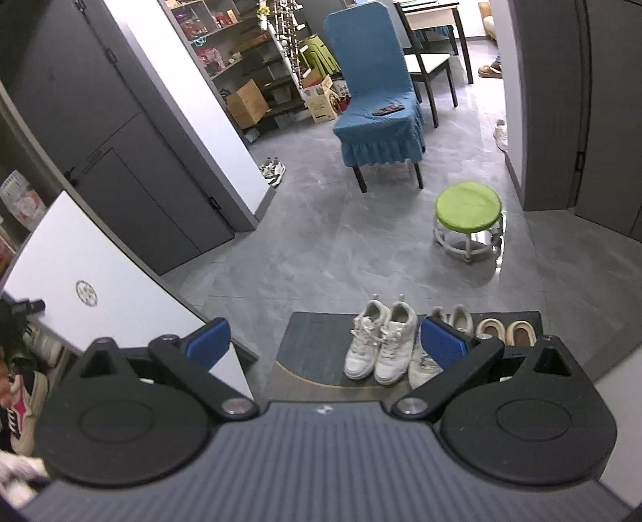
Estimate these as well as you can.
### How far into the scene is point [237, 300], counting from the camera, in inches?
Estimated at 56 in.

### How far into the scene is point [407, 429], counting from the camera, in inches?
Estimated at 2 in.

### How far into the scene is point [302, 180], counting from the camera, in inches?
Estimated at 76 in.

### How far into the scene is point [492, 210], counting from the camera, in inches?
Estimated at 38 in.

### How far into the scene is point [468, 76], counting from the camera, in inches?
Estimated at 81 in.

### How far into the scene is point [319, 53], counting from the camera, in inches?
Estimated at 93 in.

